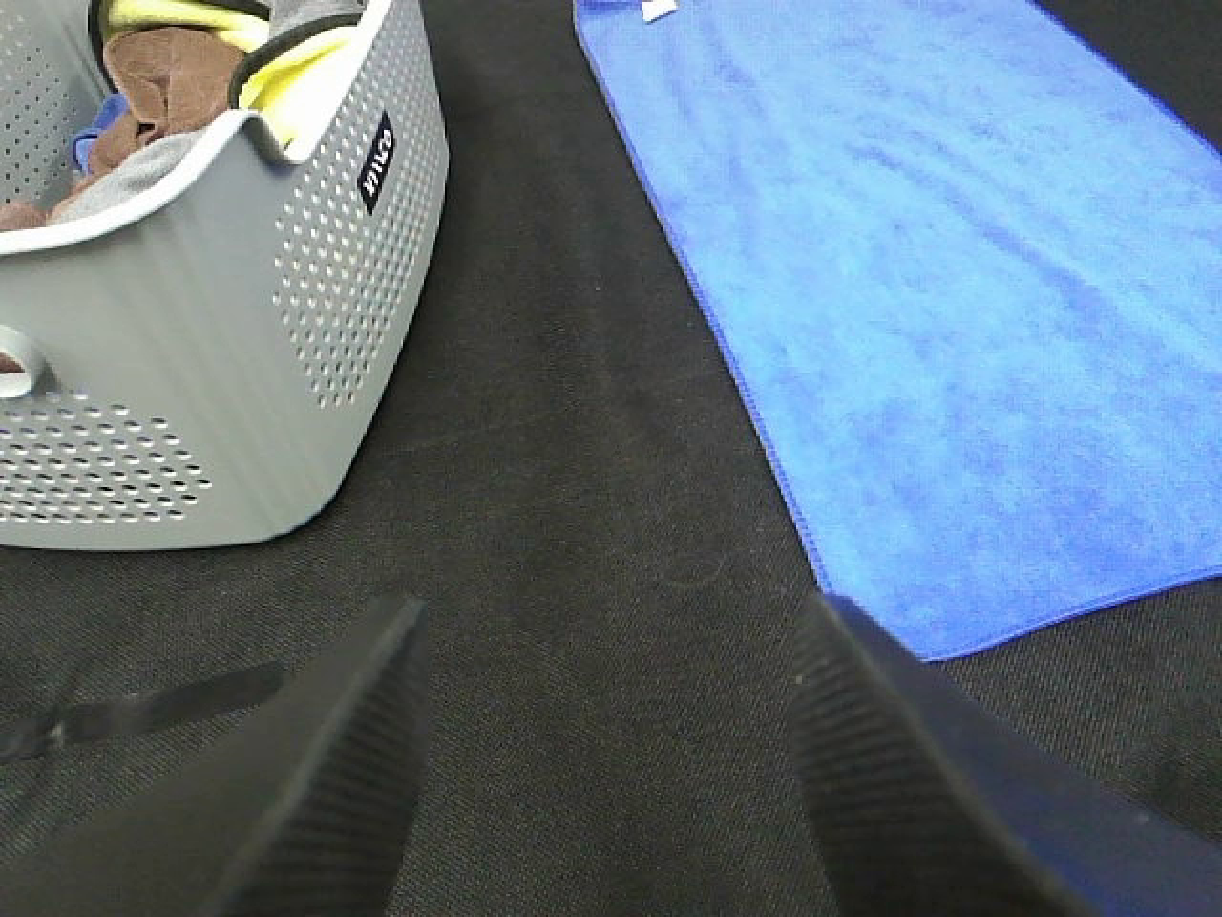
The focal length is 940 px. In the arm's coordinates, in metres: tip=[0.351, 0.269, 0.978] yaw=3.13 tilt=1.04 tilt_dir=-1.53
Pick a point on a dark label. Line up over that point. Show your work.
Dark label: pixel (371, 182)
Going straight down, the gripper lands: below the picture
Offset right in the picture ≈ -0.123 m
Offset up in the picture ≈ 0.320 m
Picture right, in the arm's axes = (cos(yaw), sin(yaw)) = (cos(3.13), sin(3.13)) = (-1.000, 0.012)
Picture up, in the arm's axes = (-sin(yaw), cos(yaw)) = (-0.012, -1.000)
Move = offset right · picture right + offset up · picture up = -0.123 · (-1.000, 0.012) + 0.320 · (-0.012, -1.000) = (0.119, -0.321) m
Target = tip + move = (0.351, 0.269) + (0.119, -0.321) = (0.470, -0.052) m
Length of the move = √(0.119² + (-0.321)²) = 0.342 m
Already lined up (within 0.02 m)? 0.342 ≥ 0.02, so no
